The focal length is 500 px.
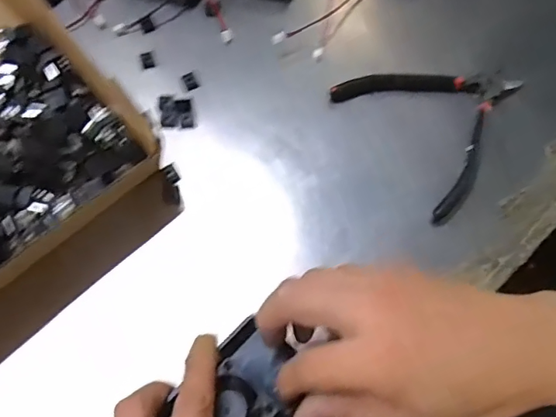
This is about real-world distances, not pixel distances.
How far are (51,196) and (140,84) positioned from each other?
117 mm

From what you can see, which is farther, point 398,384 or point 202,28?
point 202,28

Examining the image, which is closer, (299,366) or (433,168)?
(299,366)

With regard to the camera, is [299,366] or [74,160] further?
[74,160]

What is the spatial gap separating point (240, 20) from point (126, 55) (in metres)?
0.10

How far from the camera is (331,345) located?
242 millimetres

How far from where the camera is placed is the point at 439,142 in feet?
1.21

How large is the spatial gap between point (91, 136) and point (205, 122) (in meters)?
0.09

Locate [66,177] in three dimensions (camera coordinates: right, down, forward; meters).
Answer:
(-0.140, -0.020, 0.338)

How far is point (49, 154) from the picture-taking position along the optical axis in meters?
0.34

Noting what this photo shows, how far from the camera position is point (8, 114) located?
1.082 ft

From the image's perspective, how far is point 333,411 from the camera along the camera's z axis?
0.25m

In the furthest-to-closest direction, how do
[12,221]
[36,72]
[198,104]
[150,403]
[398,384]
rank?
[198,104] > [36,72] > [12,221] > [150,403] > [398,384]

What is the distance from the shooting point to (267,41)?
16.50 inches

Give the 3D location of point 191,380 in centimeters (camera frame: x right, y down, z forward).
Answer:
(-4.4, 8.9, 26.1)

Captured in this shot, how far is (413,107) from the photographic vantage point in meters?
0.38

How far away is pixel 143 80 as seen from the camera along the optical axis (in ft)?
1.31

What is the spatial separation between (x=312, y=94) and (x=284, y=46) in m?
0.05

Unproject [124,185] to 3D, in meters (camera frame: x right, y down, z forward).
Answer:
(-0.103, -0.015, 0.339)

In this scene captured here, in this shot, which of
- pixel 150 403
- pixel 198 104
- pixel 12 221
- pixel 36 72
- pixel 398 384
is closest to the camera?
pixel 398 384

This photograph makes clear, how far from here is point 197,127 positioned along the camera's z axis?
390 millimetres

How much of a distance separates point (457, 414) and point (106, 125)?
0.910 feet

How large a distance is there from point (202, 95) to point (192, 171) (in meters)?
0.07
